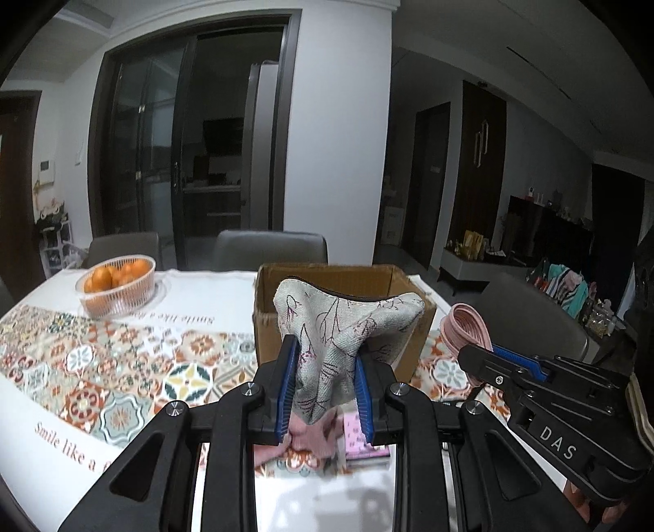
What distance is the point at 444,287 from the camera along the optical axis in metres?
2.452

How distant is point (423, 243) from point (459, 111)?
1.722 metres

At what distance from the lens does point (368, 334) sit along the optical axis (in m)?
0.109

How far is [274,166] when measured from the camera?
53.09 inches

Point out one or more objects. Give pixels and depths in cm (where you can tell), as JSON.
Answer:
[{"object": "grey linen pouch", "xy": [348, 324]}, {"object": "fruit basket", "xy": [135, 286], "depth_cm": 46.8}, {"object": "open cardboard box", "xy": [339, 278], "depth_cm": 42.3}]

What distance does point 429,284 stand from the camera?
2.502 m

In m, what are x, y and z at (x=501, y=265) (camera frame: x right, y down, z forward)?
(1.874, -0.138, 2.172)

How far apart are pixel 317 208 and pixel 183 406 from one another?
4.871 feet

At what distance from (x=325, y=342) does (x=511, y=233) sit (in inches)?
116.58

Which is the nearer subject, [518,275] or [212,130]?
[518,275]

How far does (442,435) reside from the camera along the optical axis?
0.207 ft

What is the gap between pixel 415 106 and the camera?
2881 mm

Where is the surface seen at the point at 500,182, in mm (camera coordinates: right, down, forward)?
(2011, -1094, 2195)

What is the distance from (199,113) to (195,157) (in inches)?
27.11

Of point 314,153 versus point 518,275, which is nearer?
point 314,153

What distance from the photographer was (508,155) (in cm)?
206.7

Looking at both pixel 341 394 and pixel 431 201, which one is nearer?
pixel 341 394

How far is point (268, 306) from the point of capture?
0.422 metres
